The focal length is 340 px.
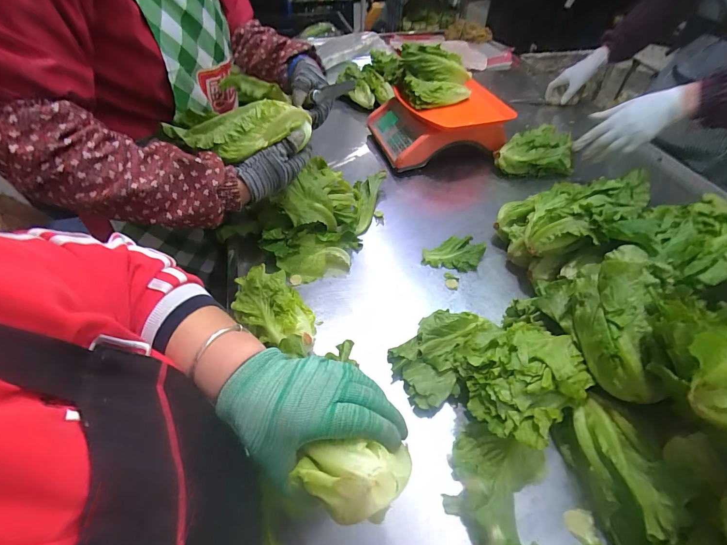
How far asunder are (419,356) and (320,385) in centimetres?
25.6

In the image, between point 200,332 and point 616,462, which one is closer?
point 200,332

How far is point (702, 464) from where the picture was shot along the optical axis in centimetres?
33.4

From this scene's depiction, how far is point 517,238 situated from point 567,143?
0.385m

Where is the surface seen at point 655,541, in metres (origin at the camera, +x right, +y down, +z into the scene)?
(0.275, 0.254, 0.317)

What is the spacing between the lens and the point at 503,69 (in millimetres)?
1324

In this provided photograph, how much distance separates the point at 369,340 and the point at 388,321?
4.7 cm

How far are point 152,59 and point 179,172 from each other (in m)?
0.167

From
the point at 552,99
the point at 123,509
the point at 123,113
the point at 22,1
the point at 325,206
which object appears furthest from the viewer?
the point at 552,99

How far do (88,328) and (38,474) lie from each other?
7.8cm

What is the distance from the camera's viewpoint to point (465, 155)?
0.842 metres

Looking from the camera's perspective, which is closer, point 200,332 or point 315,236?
point 200,332

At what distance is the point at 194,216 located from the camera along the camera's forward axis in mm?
447

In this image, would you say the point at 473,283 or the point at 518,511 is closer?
the point at 518,511

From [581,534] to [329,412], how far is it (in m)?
0.354

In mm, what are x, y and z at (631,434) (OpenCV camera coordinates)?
(304, 184, 382)

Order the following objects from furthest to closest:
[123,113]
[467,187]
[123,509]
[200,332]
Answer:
1. [467,187]
2. [123,113]
3. [200,332]
4. [123,509]

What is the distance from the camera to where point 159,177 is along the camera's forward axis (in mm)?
417

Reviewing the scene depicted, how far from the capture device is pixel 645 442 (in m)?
0.374

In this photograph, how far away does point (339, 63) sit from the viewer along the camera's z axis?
1193mm

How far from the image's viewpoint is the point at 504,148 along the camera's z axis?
805mm

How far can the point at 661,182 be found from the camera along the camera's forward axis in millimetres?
912

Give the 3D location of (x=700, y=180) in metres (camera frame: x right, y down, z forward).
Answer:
(0.861, -0.233, 0.860)
